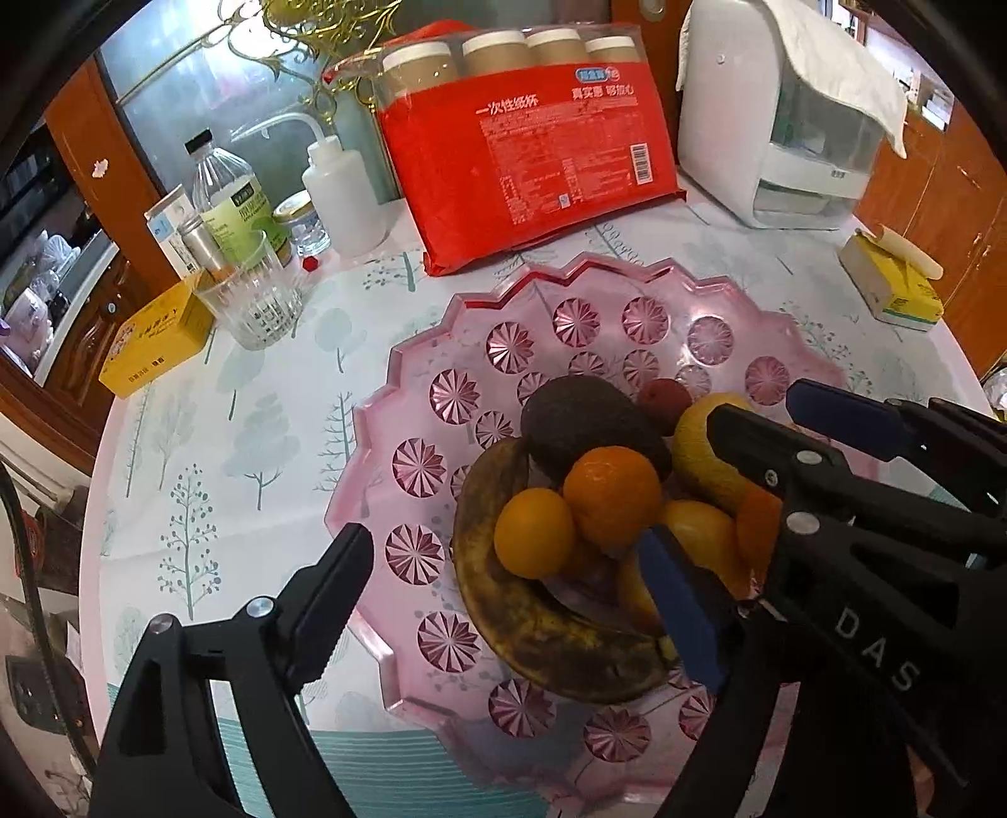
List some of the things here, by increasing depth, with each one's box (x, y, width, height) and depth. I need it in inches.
brown banana: [453, 439, 224, 265]; 4.9 in
orange fruit: [660, 500, 91, 99]; 5.2 in
orange fruit: [494, 488, 82, 92]; 5.5 in
orange fruit: [563, 446, 99, 113]; 5.5 in
orange fruit: [616, 549, 49, 87]; 5.6 in
dark green avocado: [520, 376, 152, 109]; 7.0 in
pink plastic fruit bowl: [325, 254, 520, 561]; 8.0 in
clear plastic bottle: [186, 130, 105, 135]; 10.3 in
drinking glass: [194, 230, 109, 120]; 10.8 in
white squeeze bottle: [302, 136, 86, 122]; 11.1 in
small glass jar: [273, 191, 57, 67]; 12.5 in

